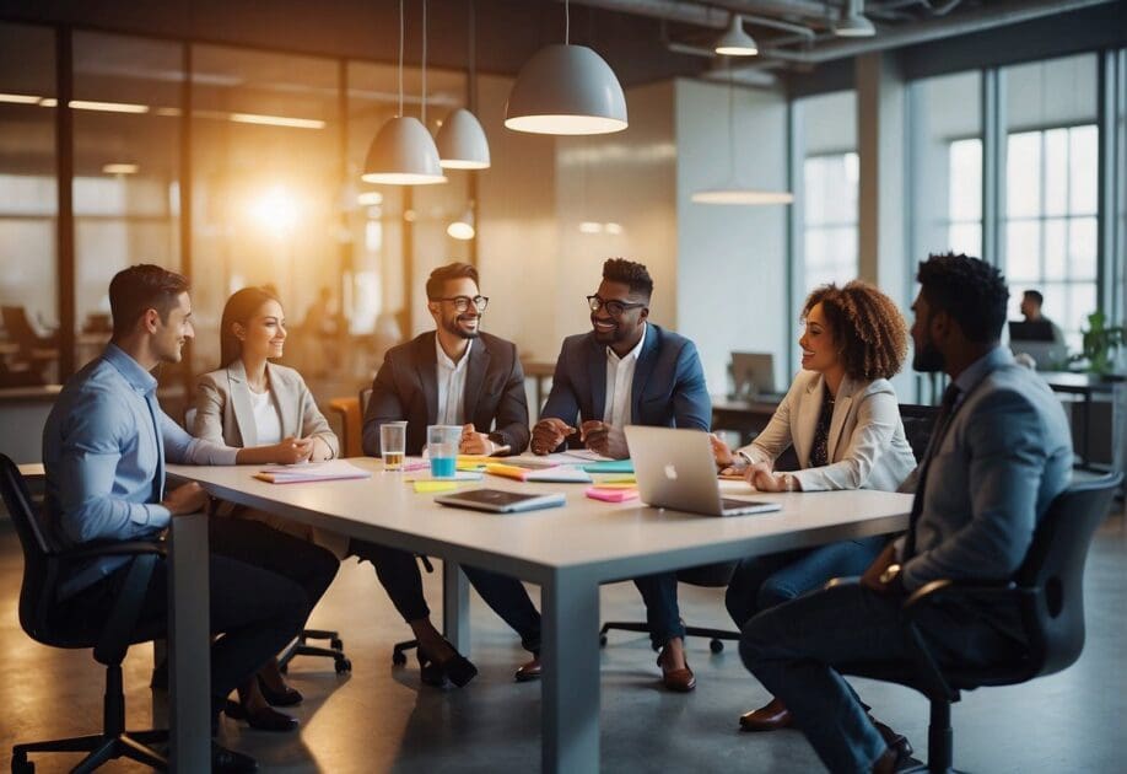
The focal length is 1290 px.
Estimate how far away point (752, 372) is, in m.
8.26
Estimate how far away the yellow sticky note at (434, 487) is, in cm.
360.0
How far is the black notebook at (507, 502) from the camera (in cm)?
321.1
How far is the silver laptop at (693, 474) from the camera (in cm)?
310.5
